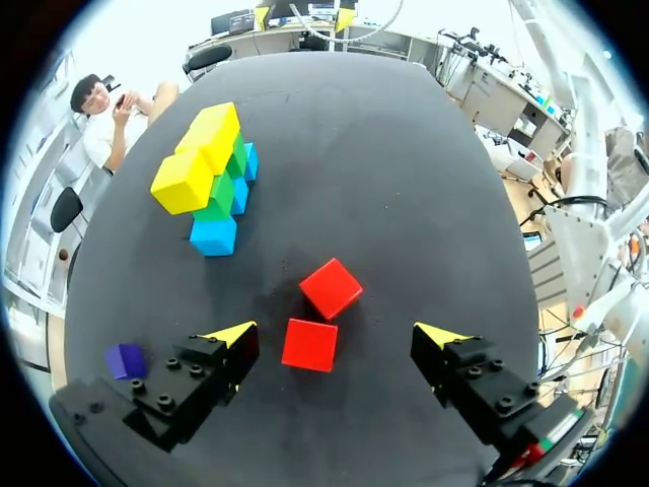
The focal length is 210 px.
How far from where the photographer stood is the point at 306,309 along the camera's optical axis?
158 millimetres

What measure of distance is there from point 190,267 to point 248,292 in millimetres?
68

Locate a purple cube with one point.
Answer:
(127, 359)

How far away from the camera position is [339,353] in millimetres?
145

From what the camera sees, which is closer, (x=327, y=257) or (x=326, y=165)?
(x=327, y=257)

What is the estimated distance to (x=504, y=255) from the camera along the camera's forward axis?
0.187 metres

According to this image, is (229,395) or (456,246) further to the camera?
(456,246)

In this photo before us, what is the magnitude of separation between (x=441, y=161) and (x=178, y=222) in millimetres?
324

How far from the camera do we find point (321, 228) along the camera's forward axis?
0.188 m

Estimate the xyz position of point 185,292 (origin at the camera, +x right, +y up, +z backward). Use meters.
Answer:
(-0.134, -0.040, -0.155)

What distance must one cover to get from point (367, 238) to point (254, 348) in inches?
5.07

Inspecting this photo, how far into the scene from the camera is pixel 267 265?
17.1 cm

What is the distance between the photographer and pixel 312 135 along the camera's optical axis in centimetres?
24.4

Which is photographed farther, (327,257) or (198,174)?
(327,257)

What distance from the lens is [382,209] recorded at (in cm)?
20.0

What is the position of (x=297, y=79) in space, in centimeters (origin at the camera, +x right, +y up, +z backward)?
(-7.5, 34.5, -33.3)

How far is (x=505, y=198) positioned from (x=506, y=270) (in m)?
0.117

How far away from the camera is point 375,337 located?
15.1 centimetres
